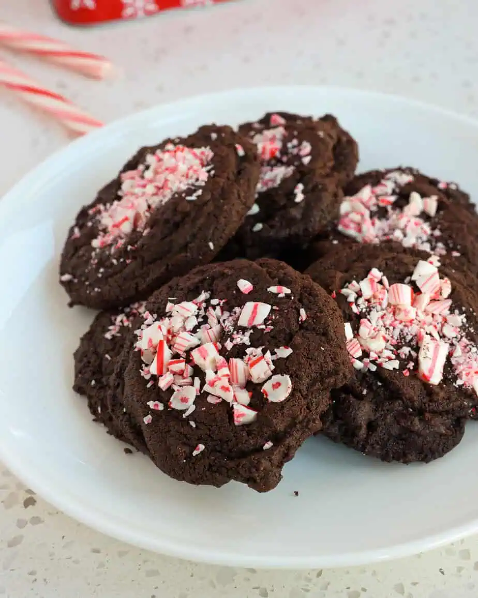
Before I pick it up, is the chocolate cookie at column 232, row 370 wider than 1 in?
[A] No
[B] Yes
B
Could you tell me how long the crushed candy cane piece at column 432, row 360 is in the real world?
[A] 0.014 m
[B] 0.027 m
A
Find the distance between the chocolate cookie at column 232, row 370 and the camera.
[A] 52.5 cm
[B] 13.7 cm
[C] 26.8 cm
C
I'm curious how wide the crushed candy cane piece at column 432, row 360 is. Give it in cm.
0.8 cm
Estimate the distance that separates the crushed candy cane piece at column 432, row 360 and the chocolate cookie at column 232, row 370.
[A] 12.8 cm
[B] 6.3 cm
B
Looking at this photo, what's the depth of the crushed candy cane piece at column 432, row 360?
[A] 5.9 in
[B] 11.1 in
B
